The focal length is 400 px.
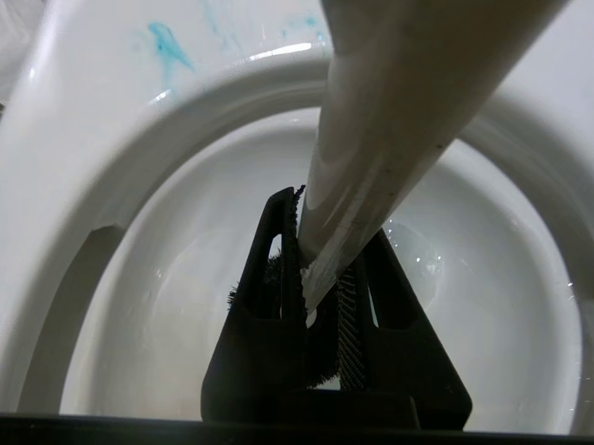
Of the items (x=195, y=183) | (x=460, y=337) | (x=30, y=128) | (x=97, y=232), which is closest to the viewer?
(x=30, y=128)

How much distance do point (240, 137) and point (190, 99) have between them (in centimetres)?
5.6

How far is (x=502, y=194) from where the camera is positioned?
0.231 metres

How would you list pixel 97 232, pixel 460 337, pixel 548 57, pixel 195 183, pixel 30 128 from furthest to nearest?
pixel 460 337
pixel 195 183
pixel 97 232
pixel 30 128
pixel 548 57

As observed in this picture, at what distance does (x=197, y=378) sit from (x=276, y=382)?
0.266m

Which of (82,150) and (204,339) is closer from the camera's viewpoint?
(82,150)

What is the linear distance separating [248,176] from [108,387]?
169 mm

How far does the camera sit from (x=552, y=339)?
234 mm

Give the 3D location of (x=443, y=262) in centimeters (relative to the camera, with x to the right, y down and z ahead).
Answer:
(10.7, 2.9, 29.8)

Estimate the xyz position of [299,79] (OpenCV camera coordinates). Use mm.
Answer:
(1, -69, 192)

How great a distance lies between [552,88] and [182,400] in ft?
0.993

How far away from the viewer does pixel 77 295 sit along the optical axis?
8.39 inches

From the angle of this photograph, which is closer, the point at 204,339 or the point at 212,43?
the point at 212,43

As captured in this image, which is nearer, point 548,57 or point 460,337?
point 548,57

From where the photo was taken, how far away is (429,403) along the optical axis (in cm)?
7.0

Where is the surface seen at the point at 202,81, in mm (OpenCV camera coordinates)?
(-43, -64, 178)

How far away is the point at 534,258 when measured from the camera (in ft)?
0.769

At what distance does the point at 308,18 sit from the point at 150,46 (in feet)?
0.239

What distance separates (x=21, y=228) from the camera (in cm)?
18.2

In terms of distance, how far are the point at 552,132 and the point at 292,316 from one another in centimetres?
14.5

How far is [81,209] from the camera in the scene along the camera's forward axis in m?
0.185

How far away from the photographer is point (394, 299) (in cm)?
9.0

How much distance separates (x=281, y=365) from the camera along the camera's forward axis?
0.242 ft
